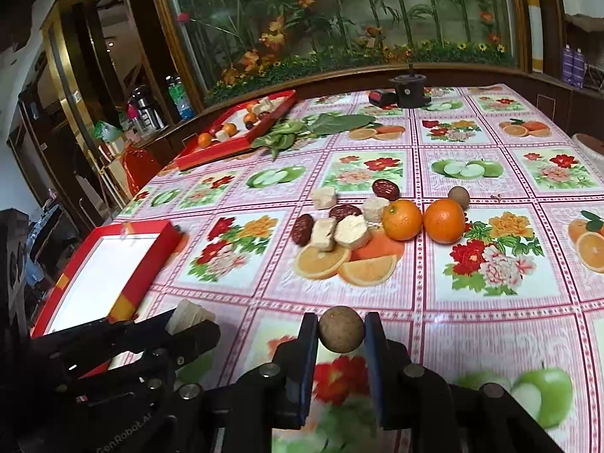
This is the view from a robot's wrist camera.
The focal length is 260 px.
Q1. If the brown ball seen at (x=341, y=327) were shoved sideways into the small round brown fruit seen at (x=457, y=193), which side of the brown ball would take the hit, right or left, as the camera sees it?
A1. right

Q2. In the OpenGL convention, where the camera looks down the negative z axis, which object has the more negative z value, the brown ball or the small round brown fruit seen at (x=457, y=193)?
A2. the small round brown fruit

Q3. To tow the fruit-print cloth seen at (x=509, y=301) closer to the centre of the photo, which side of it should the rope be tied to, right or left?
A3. left

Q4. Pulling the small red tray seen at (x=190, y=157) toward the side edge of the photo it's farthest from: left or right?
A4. right

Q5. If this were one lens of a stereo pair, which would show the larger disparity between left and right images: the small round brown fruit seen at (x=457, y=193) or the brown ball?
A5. the brown ball

